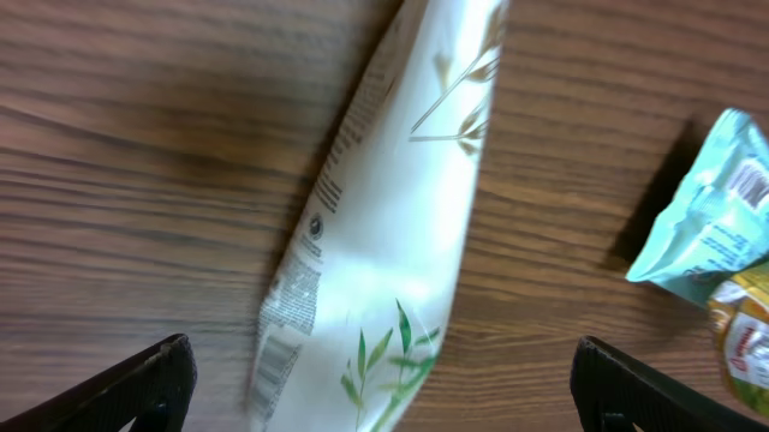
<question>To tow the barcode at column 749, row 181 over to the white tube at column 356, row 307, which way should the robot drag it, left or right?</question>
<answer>left</answer>
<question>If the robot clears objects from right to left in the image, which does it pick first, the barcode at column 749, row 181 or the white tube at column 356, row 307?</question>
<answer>the barcode</answer>
